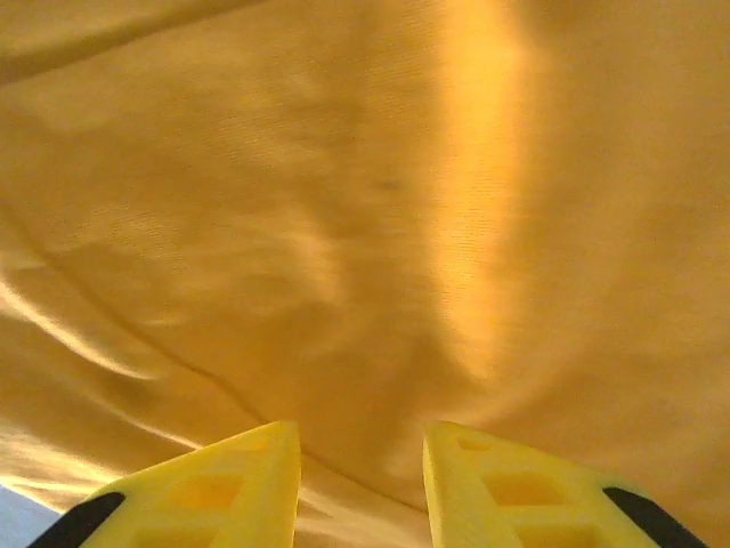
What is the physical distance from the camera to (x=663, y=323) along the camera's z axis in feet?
0.336

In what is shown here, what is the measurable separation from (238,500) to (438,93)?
0.252ft

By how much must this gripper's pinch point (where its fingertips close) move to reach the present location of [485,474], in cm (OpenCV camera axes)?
(1.9, -0.4, -2.3)

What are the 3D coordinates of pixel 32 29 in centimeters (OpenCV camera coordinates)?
(-6.2, -4.7, 8.4)

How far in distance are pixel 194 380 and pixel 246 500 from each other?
0.184ft

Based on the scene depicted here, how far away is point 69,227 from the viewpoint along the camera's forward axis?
99 millimetres

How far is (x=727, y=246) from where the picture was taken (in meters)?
0.095

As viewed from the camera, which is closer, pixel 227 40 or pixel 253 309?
pixel 227 40

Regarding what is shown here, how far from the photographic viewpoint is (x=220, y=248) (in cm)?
10.0

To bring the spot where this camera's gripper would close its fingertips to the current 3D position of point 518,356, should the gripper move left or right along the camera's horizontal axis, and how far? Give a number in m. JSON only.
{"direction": "right", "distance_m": 0.037}

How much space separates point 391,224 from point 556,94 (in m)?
0.041

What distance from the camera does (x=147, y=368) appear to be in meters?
0.111

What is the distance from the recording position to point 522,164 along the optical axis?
3.58 inches

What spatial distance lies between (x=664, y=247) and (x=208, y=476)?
0.101m

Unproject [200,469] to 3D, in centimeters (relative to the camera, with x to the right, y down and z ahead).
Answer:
(-2.5, 3.1, 7.1)

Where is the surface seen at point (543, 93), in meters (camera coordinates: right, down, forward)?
(0.036, -0.035, 0.086)

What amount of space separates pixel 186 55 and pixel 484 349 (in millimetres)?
89

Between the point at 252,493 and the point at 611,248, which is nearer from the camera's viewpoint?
the point at 252,493

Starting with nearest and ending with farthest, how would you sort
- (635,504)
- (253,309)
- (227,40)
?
(635,504), (227,40), (253,309)

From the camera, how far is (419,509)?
0.124 m

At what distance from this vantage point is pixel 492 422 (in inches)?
4.47

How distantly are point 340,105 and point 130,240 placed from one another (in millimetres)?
55

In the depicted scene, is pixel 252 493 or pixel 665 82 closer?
pixel 252 493

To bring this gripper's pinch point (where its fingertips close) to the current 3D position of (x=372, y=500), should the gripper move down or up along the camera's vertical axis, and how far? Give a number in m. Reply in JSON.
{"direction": "down", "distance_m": 0.027}

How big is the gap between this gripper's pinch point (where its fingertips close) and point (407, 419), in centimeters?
2.5

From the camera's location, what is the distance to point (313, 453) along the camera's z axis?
11.8cm

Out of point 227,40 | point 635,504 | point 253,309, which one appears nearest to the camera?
point 635,504
